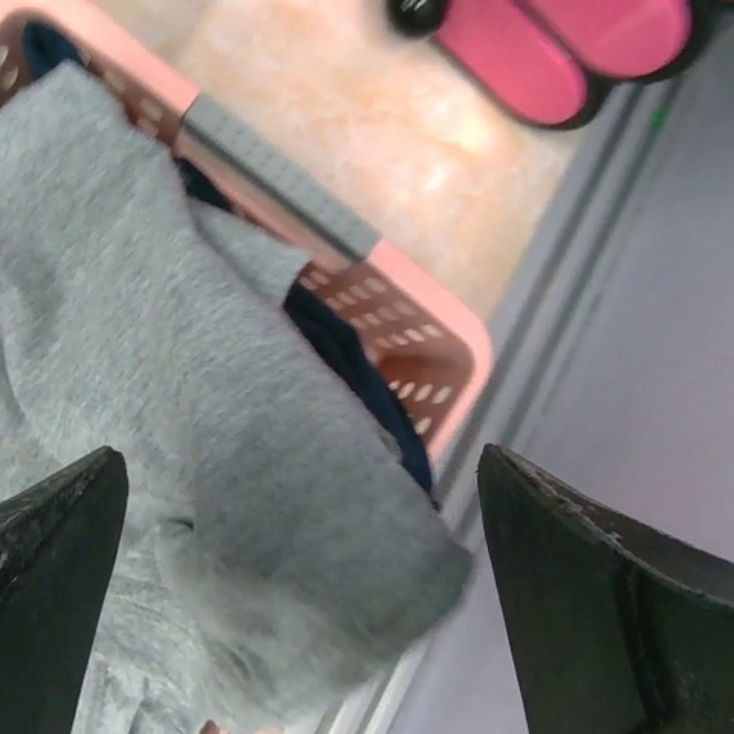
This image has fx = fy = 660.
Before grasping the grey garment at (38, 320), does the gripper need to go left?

Yes

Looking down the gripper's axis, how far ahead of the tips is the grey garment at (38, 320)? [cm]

6.4cm

